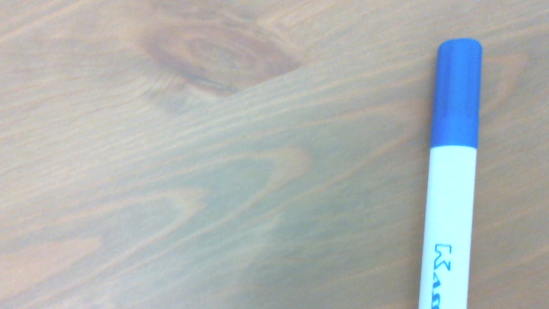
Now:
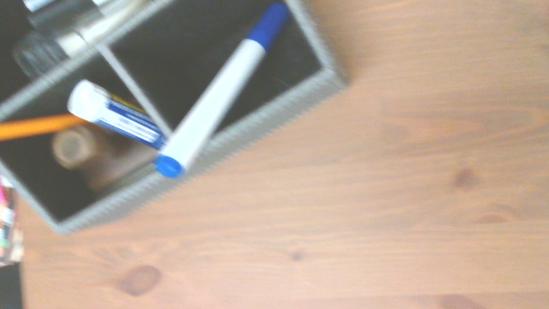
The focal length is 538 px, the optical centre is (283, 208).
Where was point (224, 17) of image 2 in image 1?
out of view
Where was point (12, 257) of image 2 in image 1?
out of view
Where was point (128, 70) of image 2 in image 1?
out of view
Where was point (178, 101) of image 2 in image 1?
out of view
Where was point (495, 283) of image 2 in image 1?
out of view
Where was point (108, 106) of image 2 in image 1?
out of view
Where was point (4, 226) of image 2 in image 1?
out of view
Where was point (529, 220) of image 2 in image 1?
out of view
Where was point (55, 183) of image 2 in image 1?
out of view
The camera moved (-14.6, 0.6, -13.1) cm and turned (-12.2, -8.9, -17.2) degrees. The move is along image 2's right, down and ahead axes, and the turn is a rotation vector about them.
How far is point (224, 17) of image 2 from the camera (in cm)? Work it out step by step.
Same point in image 1: out of view, so can't triangulate
Estimated depth ~ 29.9 cm
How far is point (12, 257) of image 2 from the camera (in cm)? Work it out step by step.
Same point in image 1: out of view, so can't triangulate
Estimated depth ~ 40.6 cm
